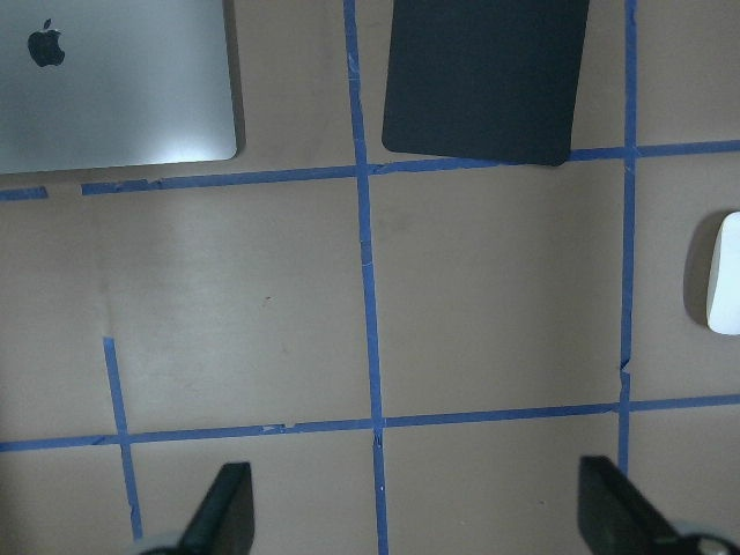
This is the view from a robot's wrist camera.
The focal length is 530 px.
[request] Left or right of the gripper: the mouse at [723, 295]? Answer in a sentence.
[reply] The lateral correction needed for the mouse at [723, 295] is to the right.
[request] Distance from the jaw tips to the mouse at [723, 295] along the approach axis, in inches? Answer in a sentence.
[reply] Projected onto the approach axis, the distance from the fingertips to the mouse at [723, 295] comes to 12.6 in.
